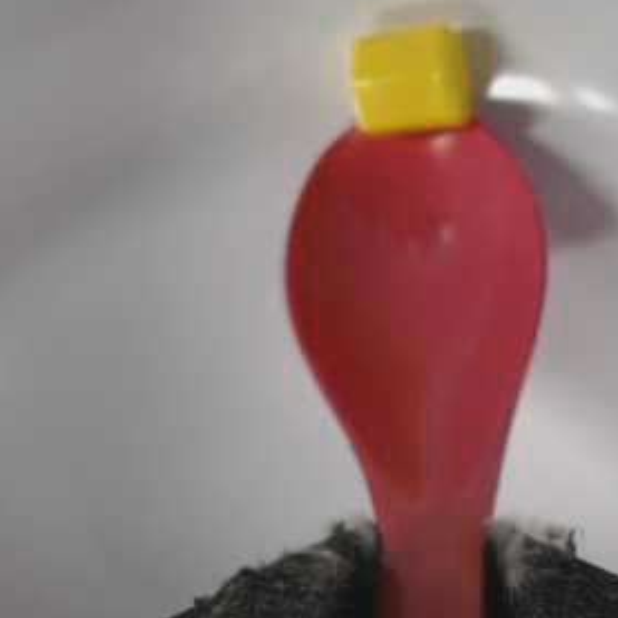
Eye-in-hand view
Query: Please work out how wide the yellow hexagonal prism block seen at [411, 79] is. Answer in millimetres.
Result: approx. 15 mm
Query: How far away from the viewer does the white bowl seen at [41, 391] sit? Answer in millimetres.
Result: approx. 211 mm
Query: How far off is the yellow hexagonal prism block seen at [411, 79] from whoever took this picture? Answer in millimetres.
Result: approx. 189 mm
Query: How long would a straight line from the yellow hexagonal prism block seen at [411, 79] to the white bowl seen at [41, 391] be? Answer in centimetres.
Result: approx. 7.1 cm
